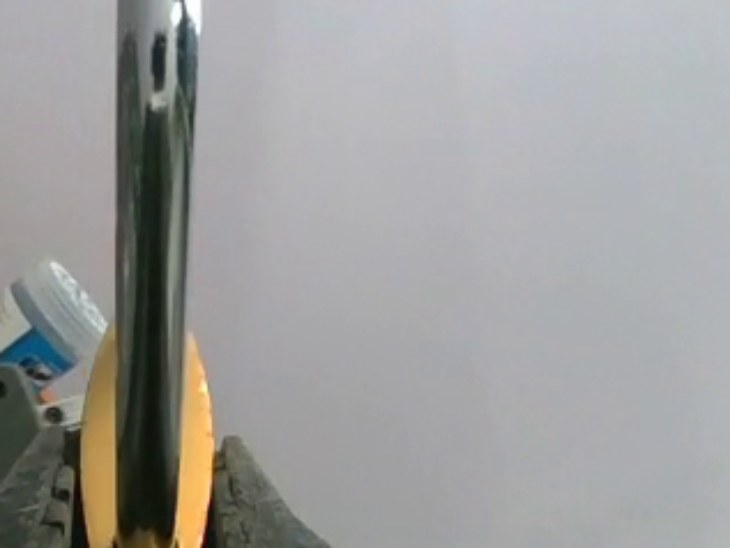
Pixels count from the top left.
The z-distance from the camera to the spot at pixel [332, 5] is 76.2 centimetres.
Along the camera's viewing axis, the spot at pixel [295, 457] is 81.0 centimetres out.
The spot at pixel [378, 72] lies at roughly 77.4 centimetres from the camera.
